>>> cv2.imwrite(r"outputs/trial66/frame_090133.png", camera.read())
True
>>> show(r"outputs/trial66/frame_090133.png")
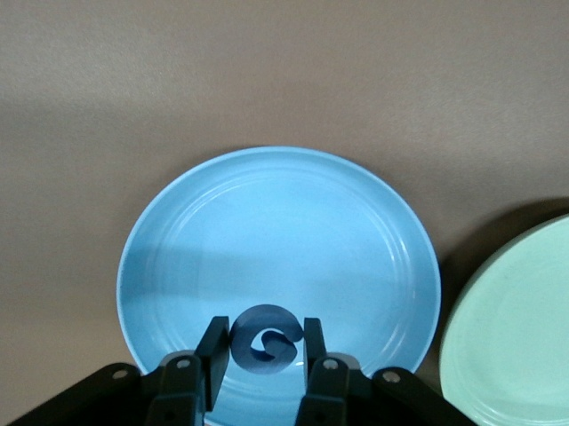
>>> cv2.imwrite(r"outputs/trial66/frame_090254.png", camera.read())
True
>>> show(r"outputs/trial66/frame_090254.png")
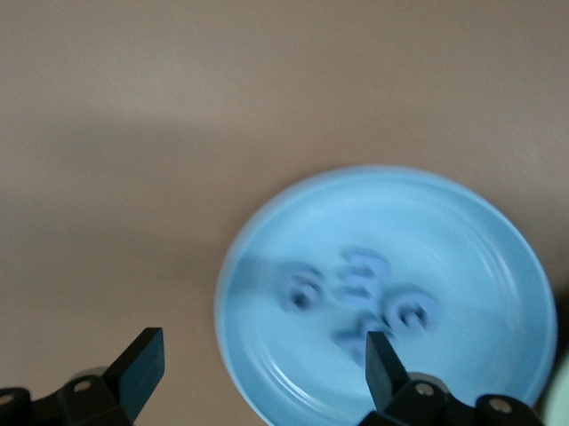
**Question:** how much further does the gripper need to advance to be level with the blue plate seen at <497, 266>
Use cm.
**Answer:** 6.1 centimeters

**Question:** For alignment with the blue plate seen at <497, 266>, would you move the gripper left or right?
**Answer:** right

